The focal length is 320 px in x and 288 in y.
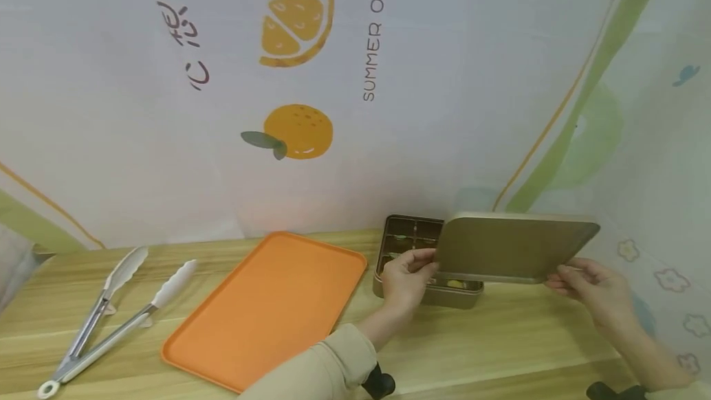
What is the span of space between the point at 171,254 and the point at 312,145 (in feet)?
1.216

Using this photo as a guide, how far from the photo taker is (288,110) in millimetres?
451

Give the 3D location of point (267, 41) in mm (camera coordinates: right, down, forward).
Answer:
(-97, -197, 381)

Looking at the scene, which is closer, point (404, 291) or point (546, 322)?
point (404, 291)

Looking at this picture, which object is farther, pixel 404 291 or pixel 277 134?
pixel 277 134

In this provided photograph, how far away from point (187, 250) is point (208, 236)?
0.158ft

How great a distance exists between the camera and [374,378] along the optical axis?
14.66 inches

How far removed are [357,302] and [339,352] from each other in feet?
0.664

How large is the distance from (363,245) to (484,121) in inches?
13.60

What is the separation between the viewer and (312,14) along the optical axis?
36.9cm

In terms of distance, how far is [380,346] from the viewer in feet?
1.193

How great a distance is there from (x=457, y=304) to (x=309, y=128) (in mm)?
402

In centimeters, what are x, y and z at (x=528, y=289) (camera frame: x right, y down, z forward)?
(32.0, 18.6, 57.0)

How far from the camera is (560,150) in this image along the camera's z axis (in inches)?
22.31

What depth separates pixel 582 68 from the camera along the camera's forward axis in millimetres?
452

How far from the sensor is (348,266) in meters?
0.595

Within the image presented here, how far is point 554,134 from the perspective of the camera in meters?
0.534

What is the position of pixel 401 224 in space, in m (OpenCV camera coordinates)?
(0.093, 0.054, 0.642)

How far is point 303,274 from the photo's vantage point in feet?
1.894

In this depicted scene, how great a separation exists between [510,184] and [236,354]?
1.870 ft
